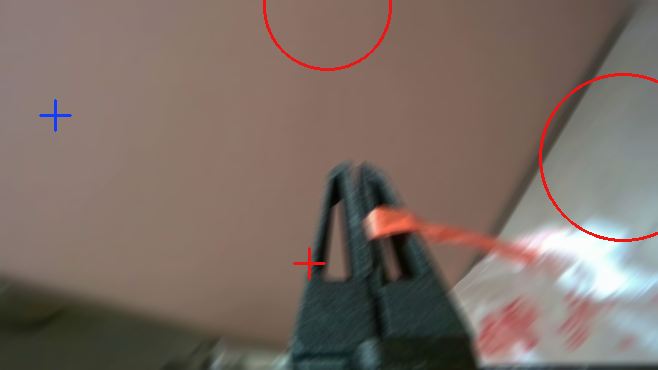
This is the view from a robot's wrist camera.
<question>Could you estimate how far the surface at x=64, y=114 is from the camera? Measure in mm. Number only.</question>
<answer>645</answer>
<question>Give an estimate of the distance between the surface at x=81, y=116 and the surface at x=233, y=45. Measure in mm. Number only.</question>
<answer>325</answer>
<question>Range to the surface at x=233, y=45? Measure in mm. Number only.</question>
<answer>675</answer>
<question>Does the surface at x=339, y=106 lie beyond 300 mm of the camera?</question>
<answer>Yep.</answer>
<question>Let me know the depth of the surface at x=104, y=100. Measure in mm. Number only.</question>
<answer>651</answer>
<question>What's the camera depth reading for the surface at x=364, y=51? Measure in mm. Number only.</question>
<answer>741</answer>
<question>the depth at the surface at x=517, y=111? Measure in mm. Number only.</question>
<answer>911</answer>
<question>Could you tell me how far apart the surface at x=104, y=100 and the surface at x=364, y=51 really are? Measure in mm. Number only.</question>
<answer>534</answer>
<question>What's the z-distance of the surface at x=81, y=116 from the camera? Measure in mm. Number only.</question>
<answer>652</answer>
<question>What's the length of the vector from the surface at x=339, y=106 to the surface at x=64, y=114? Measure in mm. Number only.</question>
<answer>546</answer>
